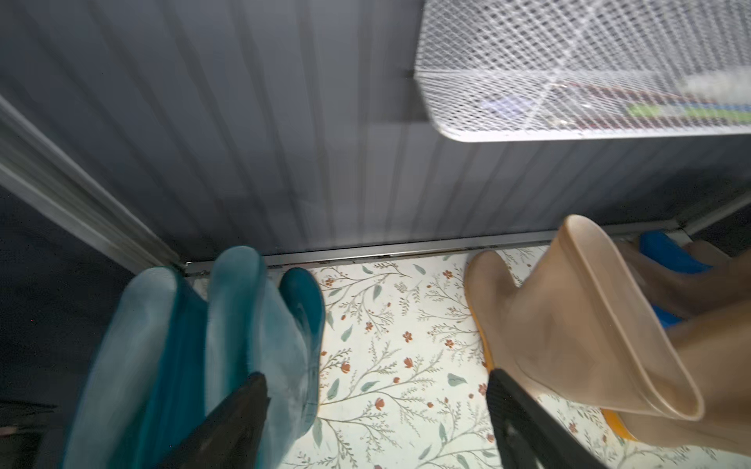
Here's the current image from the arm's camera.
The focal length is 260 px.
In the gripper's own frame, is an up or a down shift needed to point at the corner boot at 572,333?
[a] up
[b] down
b
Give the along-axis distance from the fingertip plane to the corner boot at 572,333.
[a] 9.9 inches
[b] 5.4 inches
b
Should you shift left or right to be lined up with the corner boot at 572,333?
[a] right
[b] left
a
